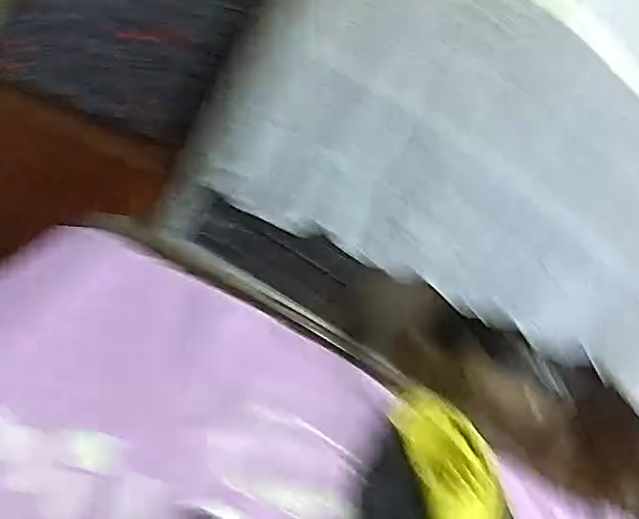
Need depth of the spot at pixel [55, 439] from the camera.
289 mm

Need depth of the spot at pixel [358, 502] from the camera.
405 mm

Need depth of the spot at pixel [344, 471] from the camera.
432 mm

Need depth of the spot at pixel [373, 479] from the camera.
421 mm

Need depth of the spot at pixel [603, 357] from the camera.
1234 mm

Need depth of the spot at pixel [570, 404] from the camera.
1185 mm

